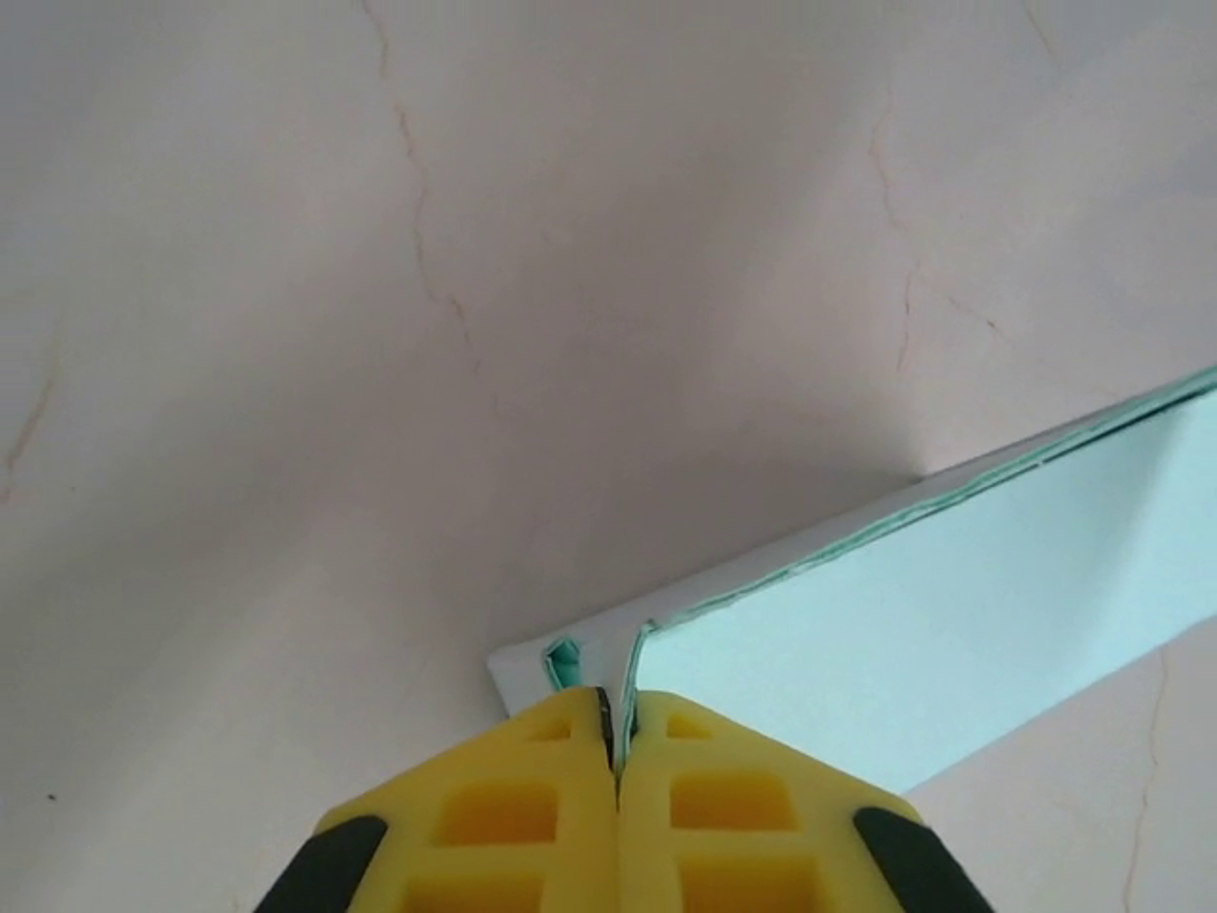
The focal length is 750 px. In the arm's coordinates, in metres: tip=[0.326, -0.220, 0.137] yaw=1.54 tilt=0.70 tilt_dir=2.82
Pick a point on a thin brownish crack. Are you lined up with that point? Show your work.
Thin brownish crack: pixel (1134, 860)
Going straight down, the gripper lands at: (526, 675)
Gap right in the picture ≈ 0.201 m
Gap up in the picture ≈ -0.066 m
Picture right, in the arm's axes = (cos(yaw), sin(yaw)) = (cos(1.54), sin(1.54)) = (0.031, 1.000)
Picture up, in the arm's axes = (-sin(yaw), cos(yaw)) = (-1.000, 0.031)
Move = gap right × picture right + gap up × picture up = 0.201 × (0.031, 1.000) + (-0.066) × (-1.000, 0.031) = (0.072, 0.199) m
Goal = tip + move = (0.326, -0.220) + (0.072, 0.199) = (0.398, -0.021) m
Distance to move = √(0.072² + 0.199²) = 0.212 m
Lined up (within 0.02 m)? 0.212 ≥ 0.02, so no
